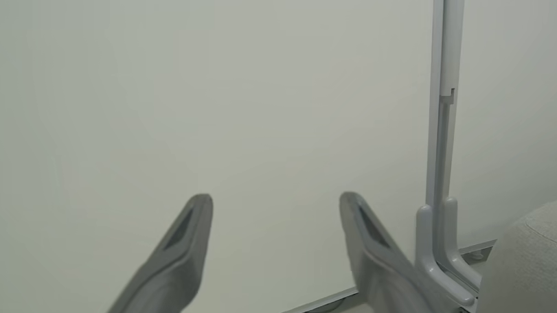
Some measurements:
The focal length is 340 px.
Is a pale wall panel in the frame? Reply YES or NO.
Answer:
YES
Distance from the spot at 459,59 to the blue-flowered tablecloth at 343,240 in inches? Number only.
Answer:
Not in this picture
